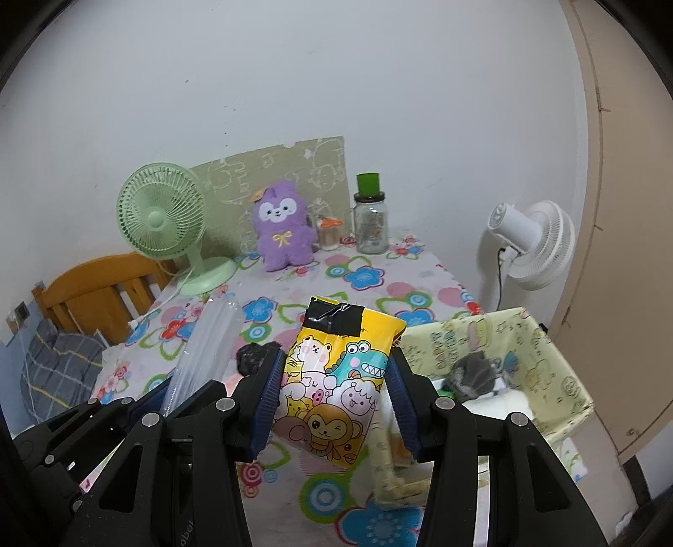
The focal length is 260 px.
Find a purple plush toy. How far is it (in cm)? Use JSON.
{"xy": [286, 240], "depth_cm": 58.4}
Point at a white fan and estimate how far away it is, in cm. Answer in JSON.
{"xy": [538, 238], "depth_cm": 56.9}
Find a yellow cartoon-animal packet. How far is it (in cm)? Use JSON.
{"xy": [337, 359], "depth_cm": 11.4}
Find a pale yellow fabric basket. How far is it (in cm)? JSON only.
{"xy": [459, 341], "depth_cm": 25.3}
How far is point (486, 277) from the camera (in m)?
0.87
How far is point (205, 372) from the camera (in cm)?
13.4
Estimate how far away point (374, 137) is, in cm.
59.9
